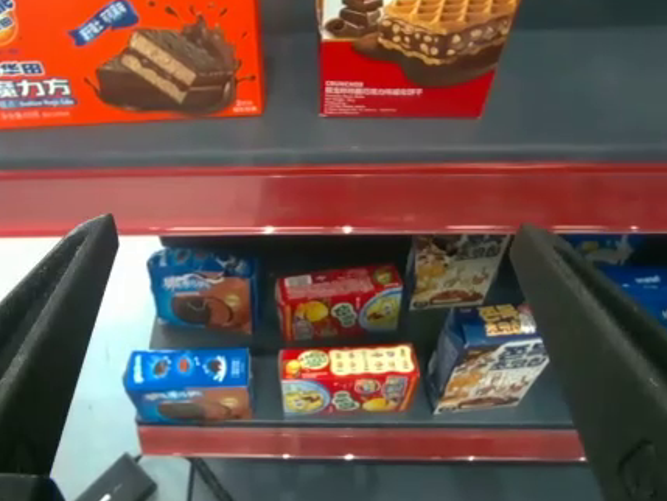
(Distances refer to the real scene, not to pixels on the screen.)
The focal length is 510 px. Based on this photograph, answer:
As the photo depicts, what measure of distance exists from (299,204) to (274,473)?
2.581 feet

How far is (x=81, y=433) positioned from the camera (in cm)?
103.0

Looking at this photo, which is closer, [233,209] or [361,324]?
[233,209]

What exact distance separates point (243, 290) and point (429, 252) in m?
0.221

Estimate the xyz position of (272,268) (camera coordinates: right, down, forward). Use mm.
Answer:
(-75, 21, 642)

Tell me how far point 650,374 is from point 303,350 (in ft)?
1.607

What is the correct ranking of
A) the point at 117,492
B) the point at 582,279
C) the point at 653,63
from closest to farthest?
the point at 582,279, the point at 653,63, the point at 117,492

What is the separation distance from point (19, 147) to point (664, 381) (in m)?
0.315

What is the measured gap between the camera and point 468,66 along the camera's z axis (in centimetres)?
28.6

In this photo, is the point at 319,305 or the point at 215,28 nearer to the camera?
the point at 215,28

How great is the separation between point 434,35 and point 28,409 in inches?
10.00

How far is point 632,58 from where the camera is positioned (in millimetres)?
368

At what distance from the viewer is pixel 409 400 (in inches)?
23.13

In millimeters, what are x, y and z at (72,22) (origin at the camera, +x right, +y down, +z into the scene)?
(-132, -116, 252)

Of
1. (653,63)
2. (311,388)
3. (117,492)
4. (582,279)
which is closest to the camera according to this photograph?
(582,279)

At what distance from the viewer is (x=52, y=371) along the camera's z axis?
0.090m

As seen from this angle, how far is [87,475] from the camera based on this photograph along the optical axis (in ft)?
3.209

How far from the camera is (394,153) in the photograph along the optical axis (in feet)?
0.952

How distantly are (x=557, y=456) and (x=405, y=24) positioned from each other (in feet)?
1.831

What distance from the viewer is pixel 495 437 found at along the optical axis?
1.984 feet

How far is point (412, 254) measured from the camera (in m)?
0.620

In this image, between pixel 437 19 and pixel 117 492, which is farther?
pixel 117 492

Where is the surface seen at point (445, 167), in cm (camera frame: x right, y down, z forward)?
(6.0, -4.5, 28.8)
